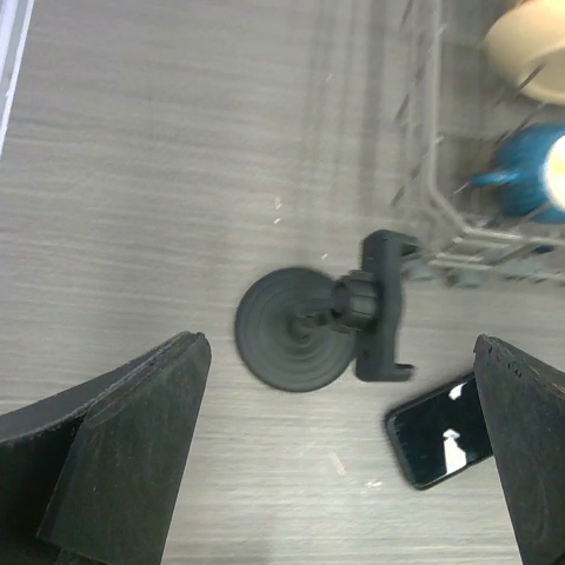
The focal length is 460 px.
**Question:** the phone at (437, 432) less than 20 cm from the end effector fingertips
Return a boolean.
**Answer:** false

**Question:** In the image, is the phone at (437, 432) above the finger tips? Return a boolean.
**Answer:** false

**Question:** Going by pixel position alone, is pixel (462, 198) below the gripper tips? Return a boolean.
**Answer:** false

